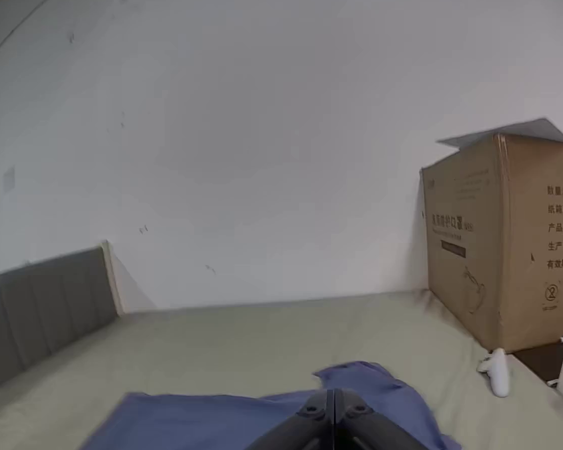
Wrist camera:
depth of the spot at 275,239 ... 117.7 centimetres.
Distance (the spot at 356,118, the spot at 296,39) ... 47.1 centimetres.
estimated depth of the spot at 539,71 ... 87.8 centimetres.
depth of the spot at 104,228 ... 134.8 centimetres.
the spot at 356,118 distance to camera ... 109.4 centimetres.
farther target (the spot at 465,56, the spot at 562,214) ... The spot at 465,56.
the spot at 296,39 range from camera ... 112.5 centimetres.
